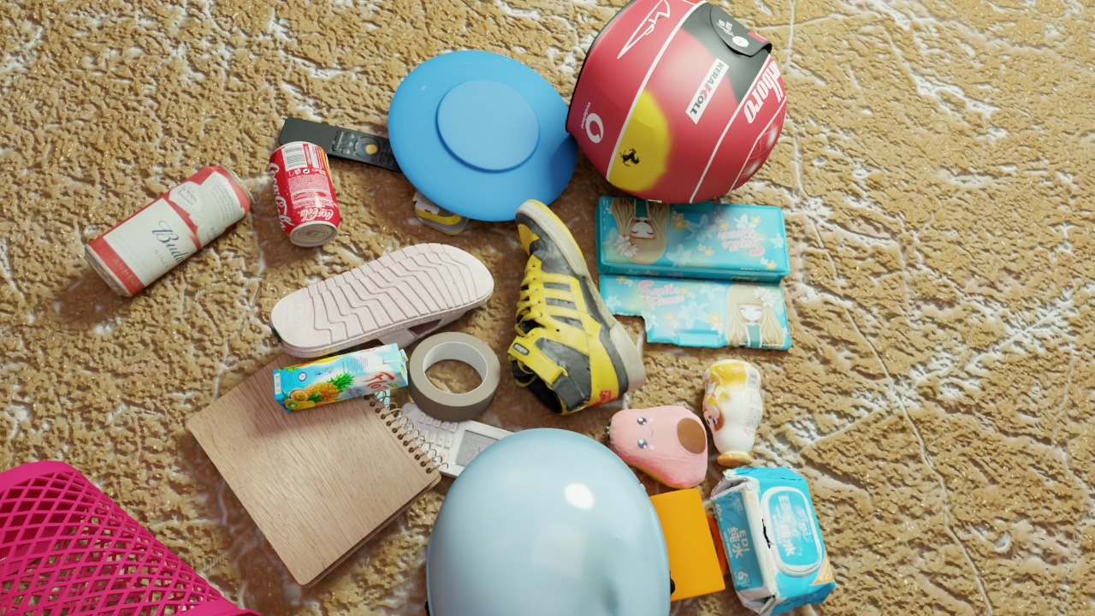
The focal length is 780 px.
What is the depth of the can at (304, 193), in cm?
87.0
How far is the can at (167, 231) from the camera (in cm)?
83.4
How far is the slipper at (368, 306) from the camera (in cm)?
83.0
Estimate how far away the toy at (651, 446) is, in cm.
81.8
